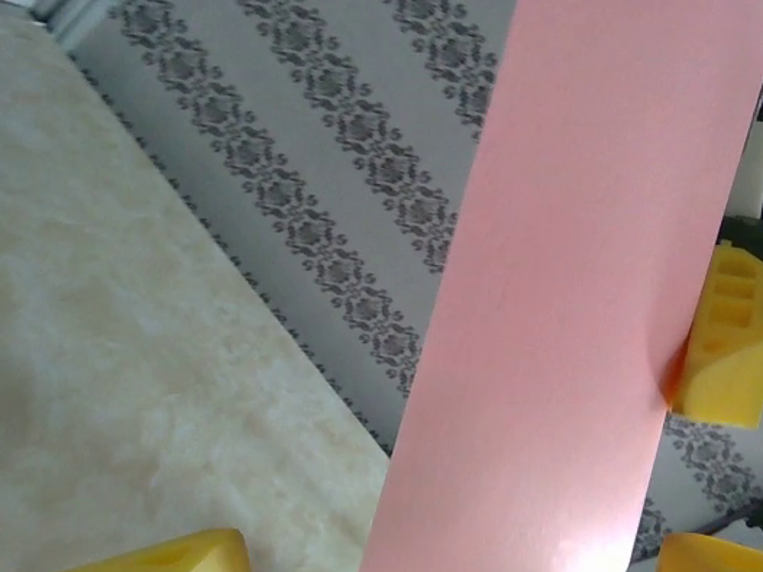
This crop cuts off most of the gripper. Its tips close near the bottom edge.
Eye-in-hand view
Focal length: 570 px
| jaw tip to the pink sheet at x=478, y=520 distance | 1.2 centimetres |
